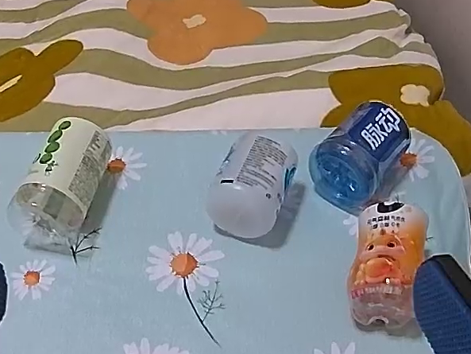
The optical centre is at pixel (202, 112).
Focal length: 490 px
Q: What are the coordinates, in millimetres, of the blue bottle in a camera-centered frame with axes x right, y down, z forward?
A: (120, 34, 389)
